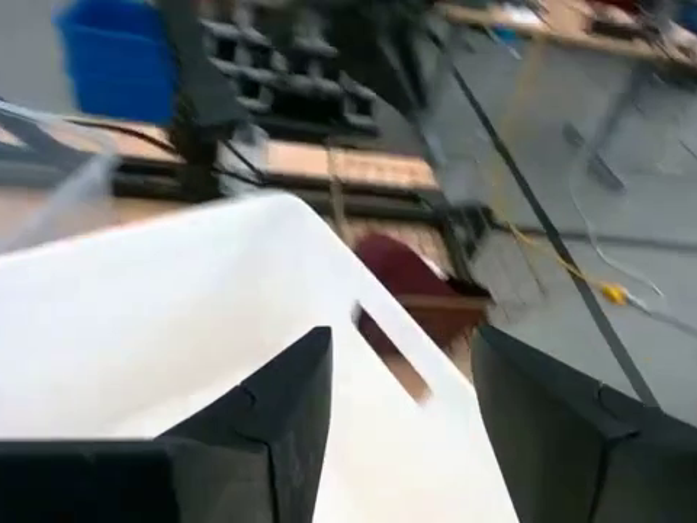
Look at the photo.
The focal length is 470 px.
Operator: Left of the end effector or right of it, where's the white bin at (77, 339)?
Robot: left
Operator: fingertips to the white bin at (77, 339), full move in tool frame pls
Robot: 208 mm left, 109 mm down, 194 mm forward
